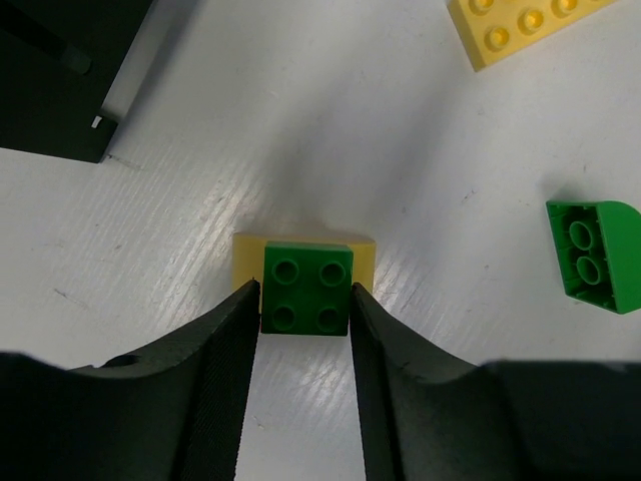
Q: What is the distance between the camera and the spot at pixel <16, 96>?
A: 0.104 m
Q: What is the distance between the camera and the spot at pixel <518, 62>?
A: 0.172 m
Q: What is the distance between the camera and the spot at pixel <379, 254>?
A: 0.179 m
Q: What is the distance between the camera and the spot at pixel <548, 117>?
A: 0.177 m
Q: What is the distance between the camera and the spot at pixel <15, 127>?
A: 0.109 m
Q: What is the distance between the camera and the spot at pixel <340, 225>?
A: 0.176 m
